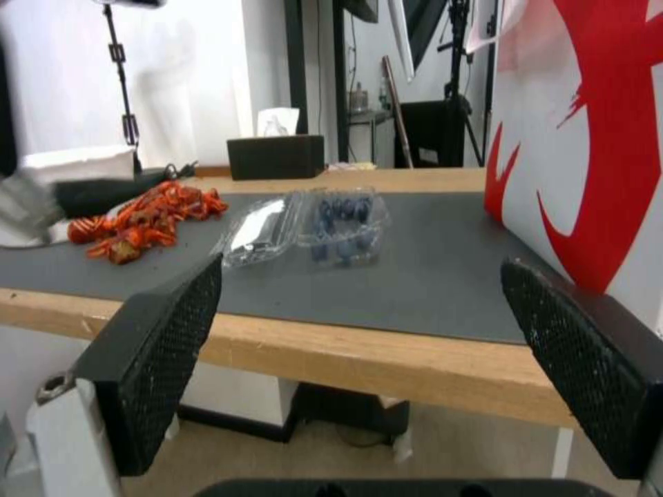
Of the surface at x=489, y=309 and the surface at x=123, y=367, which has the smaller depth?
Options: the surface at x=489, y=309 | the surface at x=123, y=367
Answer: the surface at x=123, y=367
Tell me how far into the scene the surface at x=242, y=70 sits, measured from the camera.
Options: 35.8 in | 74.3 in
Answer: 35.8 in
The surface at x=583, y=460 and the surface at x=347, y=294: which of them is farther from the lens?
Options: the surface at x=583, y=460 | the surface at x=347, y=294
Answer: the surface at x=583, y=460
